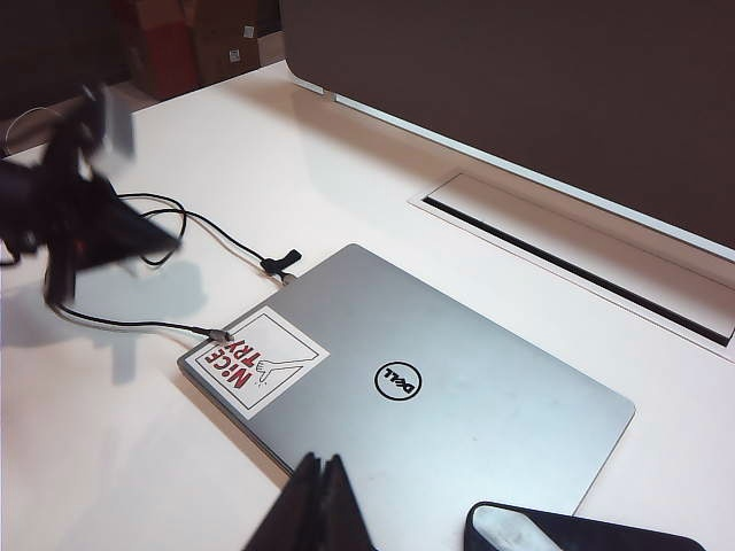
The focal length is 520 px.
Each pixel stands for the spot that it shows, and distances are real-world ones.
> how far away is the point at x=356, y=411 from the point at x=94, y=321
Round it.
0.28 metres
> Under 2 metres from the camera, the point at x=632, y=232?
yes
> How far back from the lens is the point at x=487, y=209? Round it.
0.68 metres
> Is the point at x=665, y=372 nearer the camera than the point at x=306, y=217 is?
yes
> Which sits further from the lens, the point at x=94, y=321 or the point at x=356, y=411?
the point at x=94, y=321
